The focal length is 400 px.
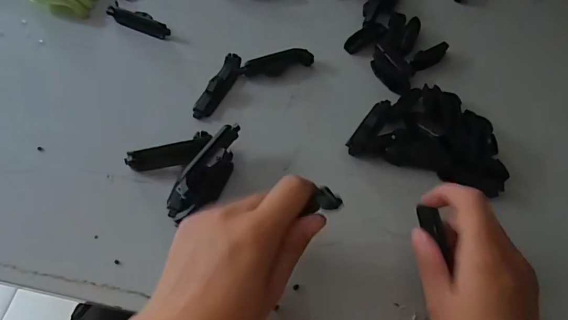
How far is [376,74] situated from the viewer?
40.5 cm

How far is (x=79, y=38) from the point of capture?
411 millimetres

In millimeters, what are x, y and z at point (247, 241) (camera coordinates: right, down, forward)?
(-20, 44, 214)

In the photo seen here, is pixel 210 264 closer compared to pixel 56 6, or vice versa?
pixel 210 264

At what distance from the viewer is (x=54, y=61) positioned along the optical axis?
392mm

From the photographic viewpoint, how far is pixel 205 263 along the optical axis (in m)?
0.22

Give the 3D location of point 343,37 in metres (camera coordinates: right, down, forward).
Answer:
(0.064, -0.131, 0.429)

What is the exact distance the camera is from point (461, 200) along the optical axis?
10.31 inches

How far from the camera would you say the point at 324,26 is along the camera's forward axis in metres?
0.44

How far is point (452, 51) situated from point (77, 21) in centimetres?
40.1

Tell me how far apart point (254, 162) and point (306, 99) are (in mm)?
85

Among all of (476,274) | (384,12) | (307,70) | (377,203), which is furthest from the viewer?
(384,12)

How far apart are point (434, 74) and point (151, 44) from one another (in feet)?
0.96

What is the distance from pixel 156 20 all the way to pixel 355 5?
0.22m

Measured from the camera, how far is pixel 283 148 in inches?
14.12

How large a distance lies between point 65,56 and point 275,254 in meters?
0.32

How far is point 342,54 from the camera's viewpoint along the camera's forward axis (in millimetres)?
419

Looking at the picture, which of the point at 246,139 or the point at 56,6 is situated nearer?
the point at 246,139

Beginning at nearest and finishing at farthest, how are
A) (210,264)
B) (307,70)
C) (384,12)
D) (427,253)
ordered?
(210,264) < (427,253) < (307,70) < (384,12)

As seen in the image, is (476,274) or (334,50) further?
(334,50)

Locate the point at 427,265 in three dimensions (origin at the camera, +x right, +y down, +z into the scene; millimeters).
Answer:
(100, 73, 278)

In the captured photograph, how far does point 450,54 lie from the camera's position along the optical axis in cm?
42.6

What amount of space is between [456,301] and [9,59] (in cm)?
43.9
